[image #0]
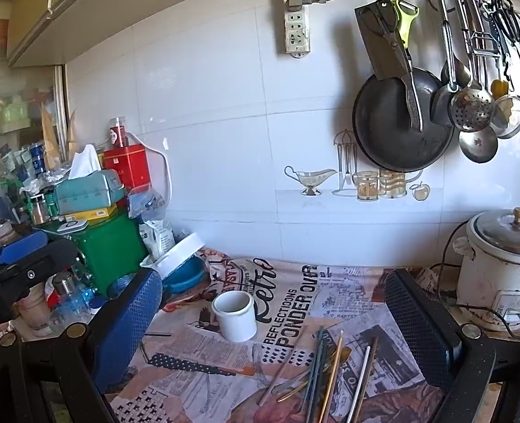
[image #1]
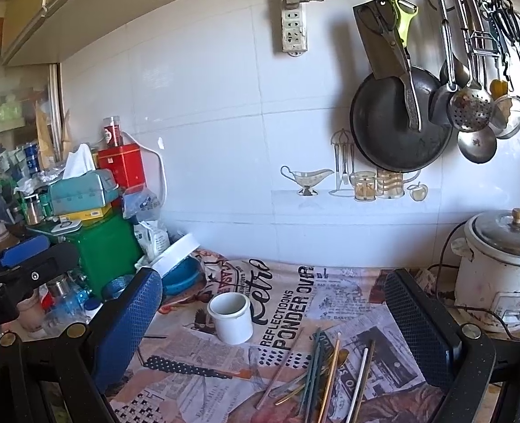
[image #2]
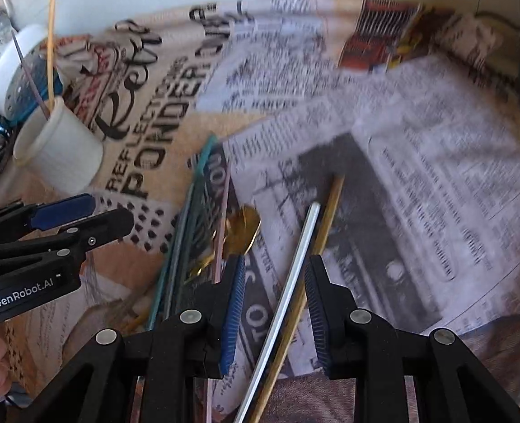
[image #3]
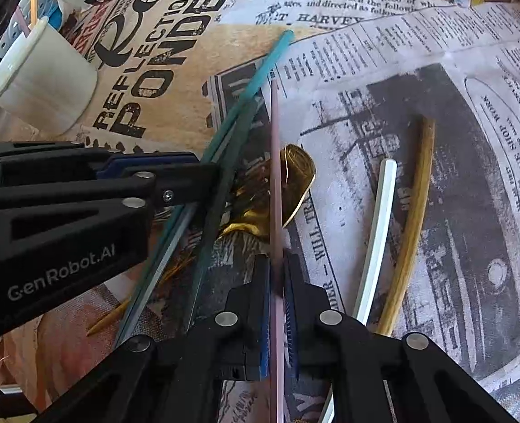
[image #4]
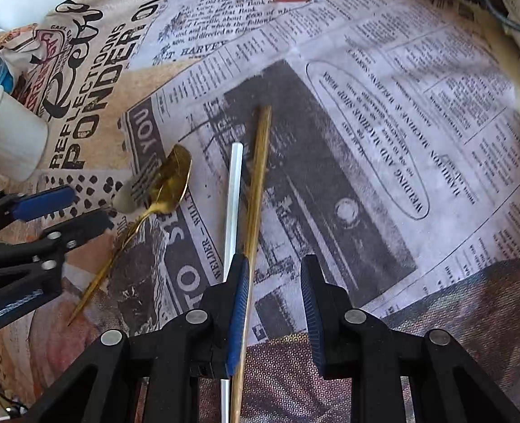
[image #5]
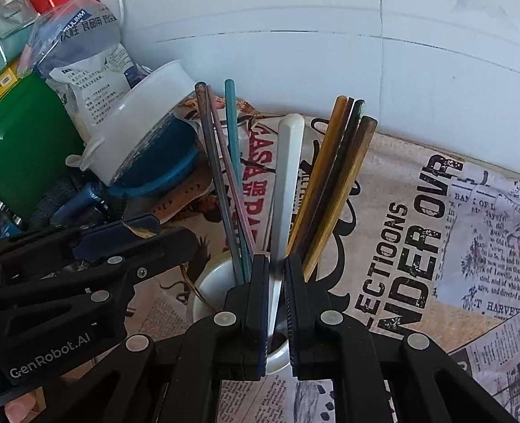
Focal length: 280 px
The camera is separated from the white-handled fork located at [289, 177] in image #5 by 95 mm.
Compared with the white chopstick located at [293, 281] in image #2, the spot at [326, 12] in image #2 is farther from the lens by 67 mm.
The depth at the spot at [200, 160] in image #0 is 783 mm.
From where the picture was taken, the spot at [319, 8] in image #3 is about 161 mm away.
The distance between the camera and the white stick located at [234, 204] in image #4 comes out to 165 mm.
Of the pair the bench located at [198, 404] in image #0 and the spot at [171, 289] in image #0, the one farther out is the spot at [171, 289] in image #0.
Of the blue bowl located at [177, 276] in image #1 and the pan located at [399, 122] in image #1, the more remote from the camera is the blue bowl.
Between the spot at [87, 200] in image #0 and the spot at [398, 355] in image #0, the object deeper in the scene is the spot at [87, 200] in image #0.
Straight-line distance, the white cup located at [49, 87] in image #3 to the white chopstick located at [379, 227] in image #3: 261 mm.
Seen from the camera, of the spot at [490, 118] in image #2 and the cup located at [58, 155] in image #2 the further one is the cup located at [58, 155] in image #2.
